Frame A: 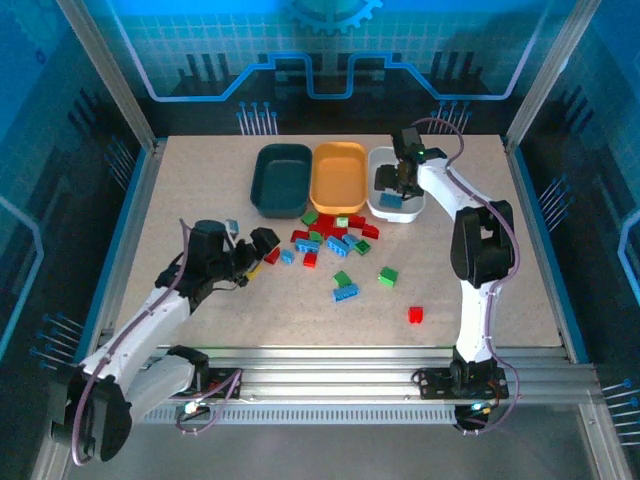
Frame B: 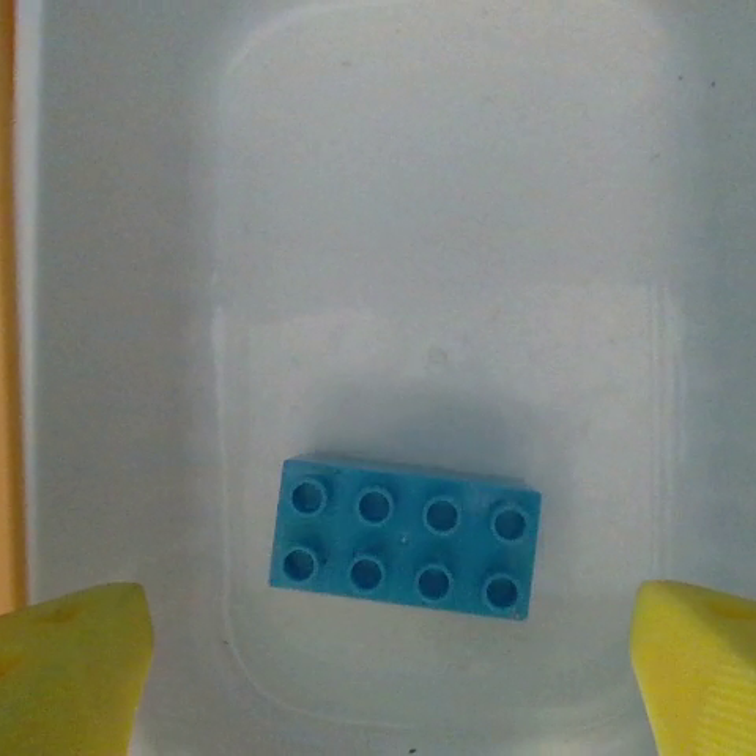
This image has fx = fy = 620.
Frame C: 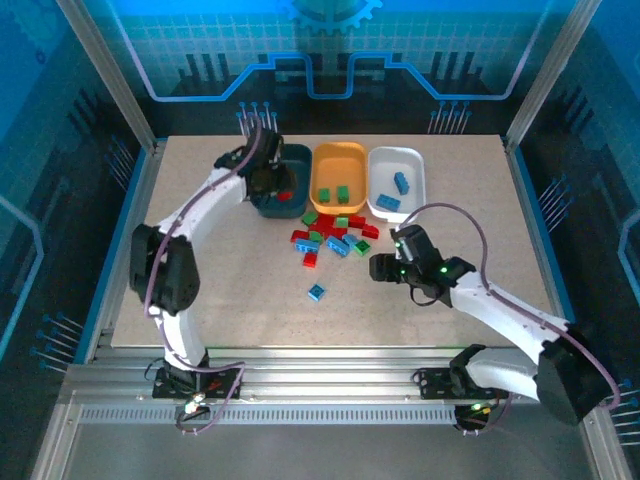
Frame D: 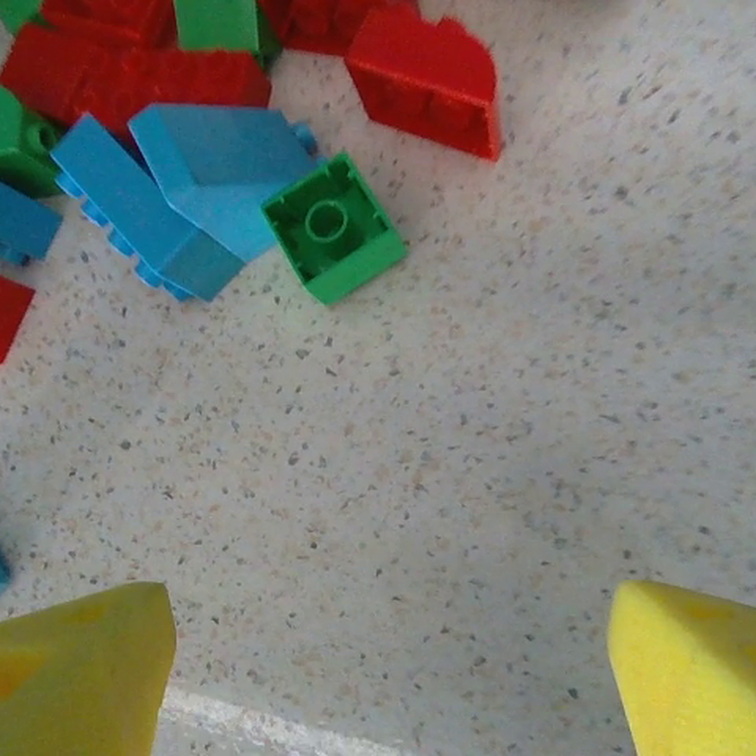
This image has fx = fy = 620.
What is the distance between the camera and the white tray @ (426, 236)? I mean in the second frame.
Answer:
Approximately 17.2 cm
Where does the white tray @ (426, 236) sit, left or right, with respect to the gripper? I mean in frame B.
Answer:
Right
